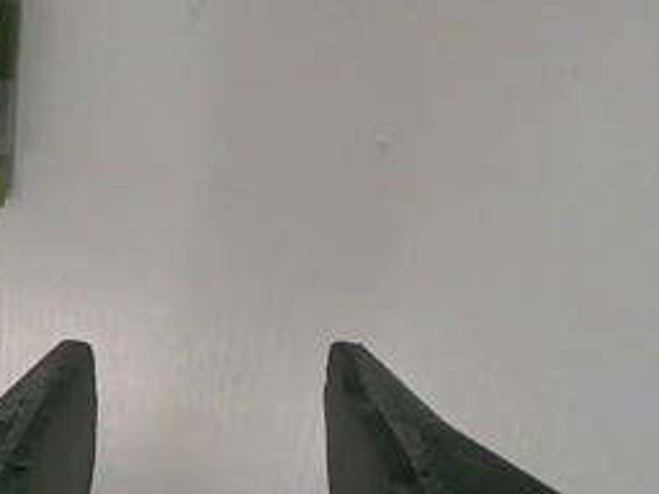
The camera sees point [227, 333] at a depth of 33.9 cm.
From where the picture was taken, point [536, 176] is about 31.9 cm away.
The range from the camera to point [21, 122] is 32.4 cm.
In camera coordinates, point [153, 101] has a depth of 31.9 cm.
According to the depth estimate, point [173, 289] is 33.6 cm from the camera.
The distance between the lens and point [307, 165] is 32.2 cm.
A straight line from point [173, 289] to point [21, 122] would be 7.5 cm long.
